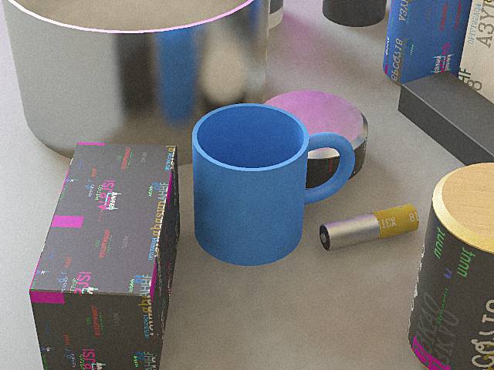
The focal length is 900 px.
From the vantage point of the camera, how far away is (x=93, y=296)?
18.12 inches

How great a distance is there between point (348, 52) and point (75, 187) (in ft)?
1.15

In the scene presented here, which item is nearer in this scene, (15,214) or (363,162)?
(15,214)

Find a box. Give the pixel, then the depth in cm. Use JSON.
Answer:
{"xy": [109, 260], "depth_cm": 47.8}

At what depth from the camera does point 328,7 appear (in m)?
0.84

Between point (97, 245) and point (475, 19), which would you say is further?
point (475, 19)

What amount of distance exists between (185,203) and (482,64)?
268mm

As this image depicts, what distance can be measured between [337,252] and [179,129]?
0.477 feet

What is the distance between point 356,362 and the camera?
517mm

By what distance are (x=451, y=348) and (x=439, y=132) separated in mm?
237

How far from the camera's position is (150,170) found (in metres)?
0.54

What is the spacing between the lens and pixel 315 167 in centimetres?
62.4

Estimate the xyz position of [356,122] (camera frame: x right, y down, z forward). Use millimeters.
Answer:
(79, -45, 647)

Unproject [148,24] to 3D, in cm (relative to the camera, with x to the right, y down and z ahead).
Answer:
(-8.7, -14.3, 79.4)

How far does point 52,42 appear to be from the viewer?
60.1cm

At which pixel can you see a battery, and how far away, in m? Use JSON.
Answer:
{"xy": [368, 227], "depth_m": 0.587}

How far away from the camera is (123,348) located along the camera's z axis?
484 millimetres

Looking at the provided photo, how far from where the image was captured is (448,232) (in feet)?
1.48

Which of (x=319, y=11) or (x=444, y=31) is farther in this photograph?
(x=319, y=11)
